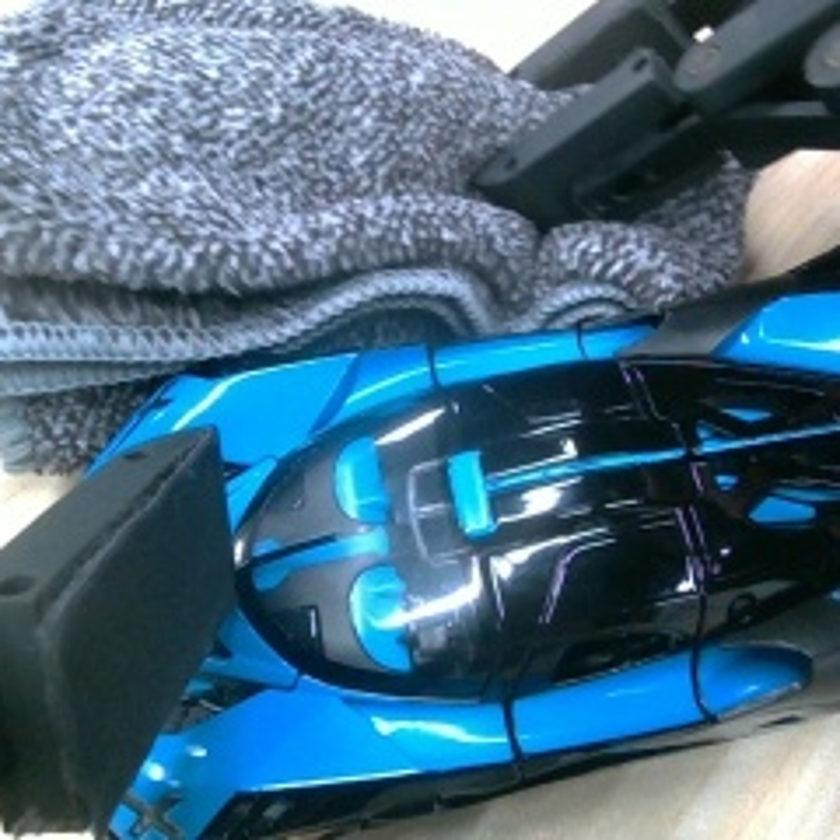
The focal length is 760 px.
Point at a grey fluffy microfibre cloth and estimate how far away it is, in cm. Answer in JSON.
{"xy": [173, 197], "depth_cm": 10.9}
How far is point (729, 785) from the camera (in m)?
0.110
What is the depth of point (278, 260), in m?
0.108
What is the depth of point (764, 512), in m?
0.099
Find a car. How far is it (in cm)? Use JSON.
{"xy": [544, 512], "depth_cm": 9.4}
